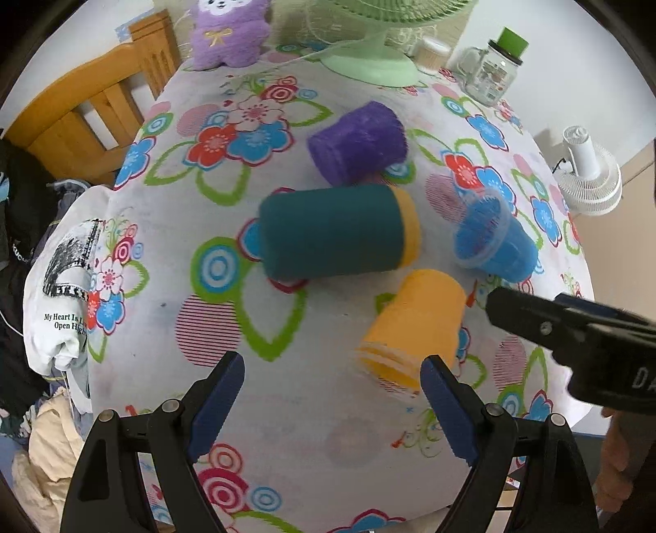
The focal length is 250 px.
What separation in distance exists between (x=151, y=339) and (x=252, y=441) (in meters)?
0.120

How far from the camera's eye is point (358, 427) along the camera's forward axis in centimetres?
17.7

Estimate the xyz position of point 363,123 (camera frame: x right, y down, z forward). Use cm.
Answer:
(2.7, -13.5, 17.7)

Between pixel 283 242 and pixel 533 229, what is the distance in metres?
0.327

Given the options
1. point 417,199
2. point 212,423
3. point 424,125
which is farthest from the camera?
point 424,125

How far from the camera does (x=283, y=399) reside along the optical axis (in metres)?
0.176

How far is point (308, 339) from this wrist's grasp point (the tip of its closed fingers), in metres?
0.062

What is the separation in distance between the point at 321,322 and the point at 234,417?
0.104 meters

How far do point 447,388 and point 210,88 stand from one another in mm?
432

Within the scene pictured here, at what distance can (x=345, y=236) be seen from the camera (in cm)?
15.9

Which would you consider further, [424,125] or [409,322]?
[424,125]

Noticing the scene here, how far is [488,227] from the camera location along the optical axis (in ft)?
0.575

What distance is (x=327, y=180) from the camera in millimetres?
224

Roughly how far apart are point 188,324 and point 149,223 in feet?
0.372

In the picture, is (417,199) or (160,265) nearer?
(160,265)

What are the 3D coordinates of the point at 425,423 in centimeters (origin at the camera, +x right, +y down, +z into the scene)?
(8.2, 11.8, 18.3)

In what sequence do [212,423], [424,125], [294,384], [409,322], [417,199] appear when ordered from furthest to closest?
1. [424,125]
2. [417,199]
3. [294,384]
4. [409,322]
5. [212,423]

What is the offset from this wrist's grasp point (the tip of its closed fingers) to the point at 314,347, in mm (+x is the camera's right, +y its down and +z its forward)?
(-12, 13, 59)

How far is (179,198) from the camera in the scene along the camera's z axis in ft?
0.676

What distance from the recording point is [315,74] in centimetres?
28.1

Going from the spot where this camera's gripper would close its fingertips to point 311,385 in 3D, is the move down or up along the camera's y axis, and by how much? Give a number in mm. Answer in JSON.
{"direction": "down", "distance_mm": 42}

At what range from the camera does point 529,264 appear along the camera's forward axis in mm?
183

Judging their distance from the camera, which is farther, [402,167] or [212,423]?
[402,167]

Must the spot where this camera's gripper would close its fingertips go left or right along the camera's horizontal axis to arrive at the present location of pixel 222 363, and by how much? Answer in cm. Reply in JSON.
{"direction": "left", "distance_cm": 4.7}

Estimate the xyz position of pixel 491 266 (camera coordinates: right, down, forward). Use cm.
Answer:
(13.9, -1.7, 18.4)

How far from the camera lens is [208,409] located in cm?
7.4

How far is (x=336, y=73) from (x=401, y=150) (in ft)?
0.773
